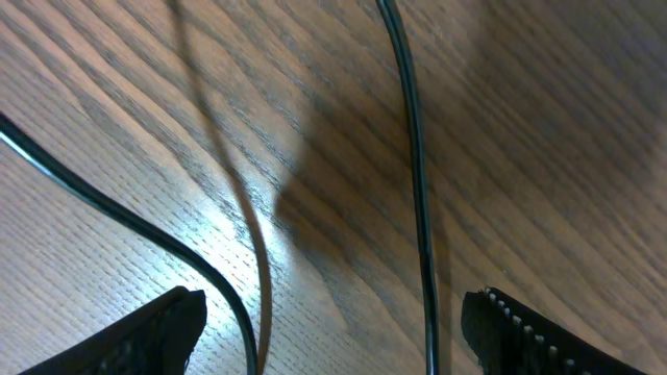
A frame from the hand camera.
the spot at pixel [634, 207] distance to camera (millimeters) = 129
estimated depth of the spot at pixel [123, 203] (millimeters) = 138
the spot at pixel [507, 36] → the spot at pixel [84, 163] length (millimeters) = 170
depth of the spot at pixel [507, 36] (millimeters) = 121
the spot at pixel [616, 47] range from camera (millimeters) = 120
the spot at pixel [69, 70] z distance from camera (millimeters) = 130
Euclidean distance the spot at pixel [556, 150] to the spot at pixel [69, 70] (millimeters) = 189
